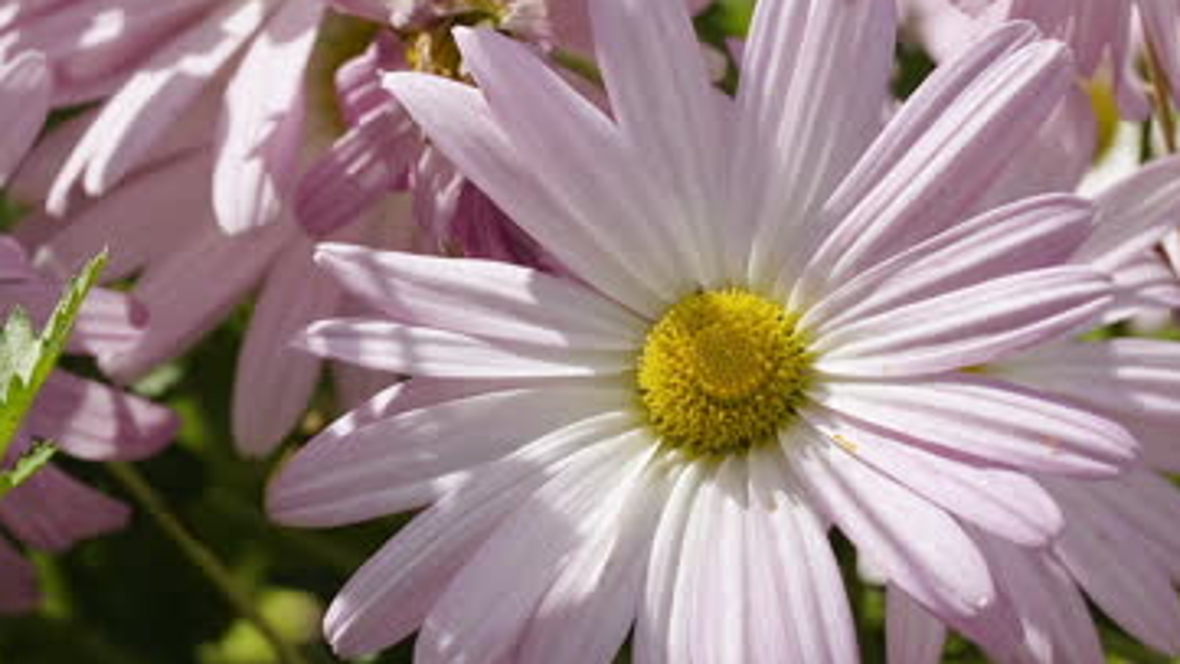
From the lens, the pale pink petal at column 420, row 446 is about 25.5 centimetres away.
The range from the camera to the pink and white daisy at column 1129, row 505 is 26.6 centimetres.
The camera is separated from the out-of-focus flower at column 201, row 273 by 29.1 centimetres.
From the viewpoint of this photo, the surface at column 841, row 119 is 25.6 centimetres away.
The distance between the lens and the surface at column 259, row 83 is 28.1 centimetres.
The direct distance between the surface at column 259, row 83 and the flower disc floret at column 724, row 371 works out to 5.0 centimetres.
The pale pink petal at column 420, row 446 and the white petal at column 455, row 351 sit about 0.8 centimetres from each other.
The range from the camera to the flower disc floret at column 724, row 371 is 26.6 centimetres.
